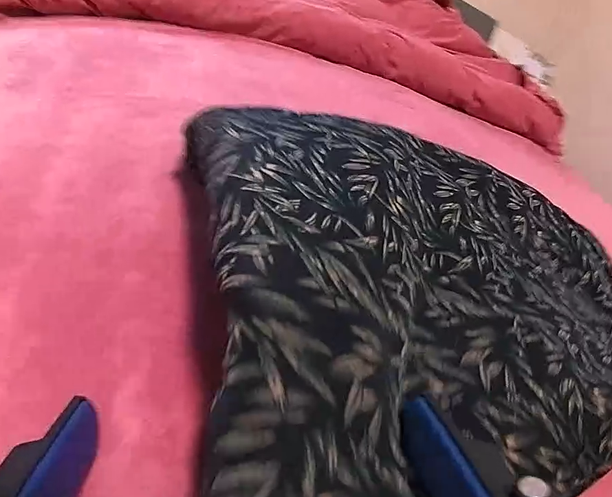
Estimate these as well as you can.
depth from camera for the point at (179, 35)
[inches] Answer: Close to 25.4 inches.
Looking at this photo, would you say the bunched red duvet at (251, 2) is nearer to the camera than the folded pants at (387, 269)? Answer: No
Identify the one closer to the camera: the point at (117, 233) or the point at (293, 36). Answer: The point at (117, 233), by the look of it.
